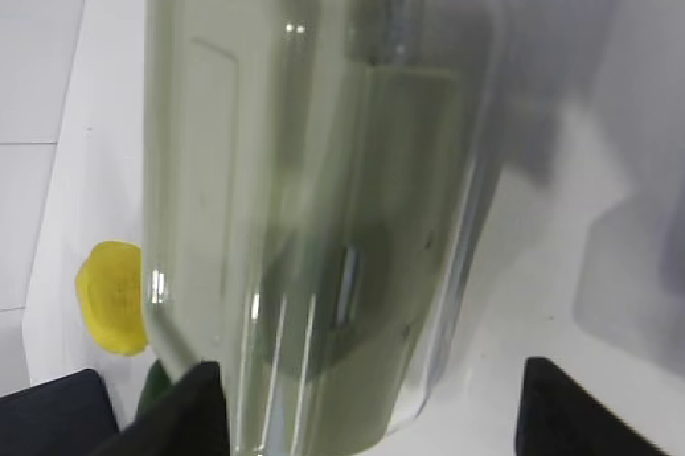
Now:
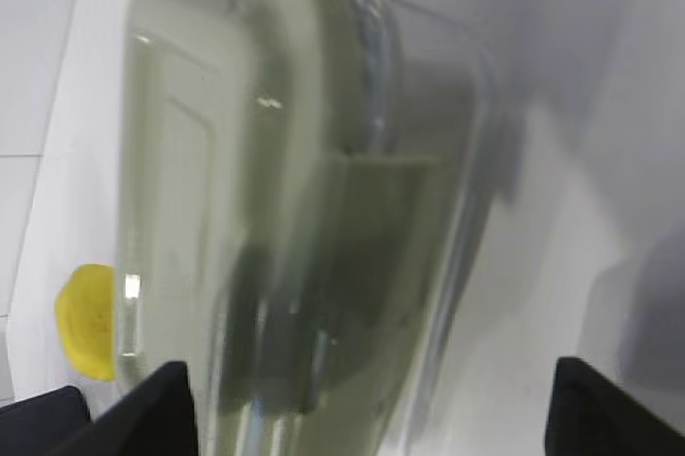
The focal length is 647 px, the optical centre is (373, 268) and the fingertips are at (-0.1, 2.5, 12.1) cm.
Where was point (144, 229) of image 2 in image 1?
[171, 178]
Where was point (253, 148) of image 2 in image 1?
[280, 69]
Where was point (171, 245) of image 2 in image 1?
[199, 187]
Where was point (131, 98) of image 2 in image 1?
[154, 44]
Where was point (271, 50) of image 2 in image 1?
out of view
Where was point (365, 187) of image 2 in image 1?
[390, 95]
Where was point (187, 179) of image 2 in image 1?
[213, 117]
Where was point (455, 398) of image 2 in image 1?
[475, 334]
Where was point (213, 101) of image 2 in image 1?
[239, 30]
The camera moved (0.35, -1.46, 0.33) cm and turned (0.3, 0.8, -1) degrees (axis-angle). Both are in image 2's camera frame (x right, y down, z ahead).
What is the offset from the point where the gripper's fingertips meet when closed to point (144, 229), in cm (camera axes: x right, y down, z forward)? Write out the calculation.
Match in image 1: (171, 178)
Lens distortion: small
With the camera's turn undone = (171, 178) rotated by (-0.3, -0.8, 1) degrees = (163, 177)
Parallax in y = 177 - 229 = -52 px
Pixels from centre = 177 - 268 = -91 px
Depth = (focal length * move down - pixels from centre * move ahead) / parallax = (647 * (-1.46) - (-91) * 0.33) / (-52) = (-944.62 - (-30.03)) / (-52) = -914.59 / (-52) = 17.6 cm
Right of the camera = (x - centre x) * depth / focal length = (144 - 373) * 17.6 / 647 = -6.2 cm
Down from the camera = (y - centre y) * depth / focal length = (229 - 268) * 17.6 / 647 = -1.1 cm
From the fingertips = (right, down, depth) - fingertips = (-6.2, -1.1, 17.6) - (-0.1, 2.5, 12.1) = (-6.1, -3.6, 5.5) cm
Would closing now pinch that exact spot? no
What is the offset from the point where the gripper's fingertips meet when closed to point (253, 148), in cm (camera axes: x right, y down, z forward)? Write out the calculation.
Match in image 1: (280, 69)
Lens distortion: small
With the camera's turn undone = (280, 69) rotated by (-0.3, -0.8, 1) degrees = (274, 71)
Parallax in y = 71 - 148 = -77 px
Pixels from centre = 71 - 268 = -197 px
Depth = (focal length * move down - pixels from centre * move ahead) / parallax = (647 * (-1.46) - (-197) * 0.33) / (-77) = (-944.62 - (-65.01)) / (-77) = -879.61 / (-77) = 11.4 cm
Right of the camera = (x - centre x) * depth / focal length = (253 - 373) * 11.4 / 647 = -2.1 cm
Down from the camera = (y - centre y) * depth / focal length = (148 - 268) * 11.4 / 647 = -2.1 cm
From the fingertips = (right, down, depth) - fingertips = (-2.1, -2.1, 11.4) - (-0.1, 2.5, 12.1) = (-2.0, -4.6, -0.7) cm
Would closing now pinch that exact spot? no
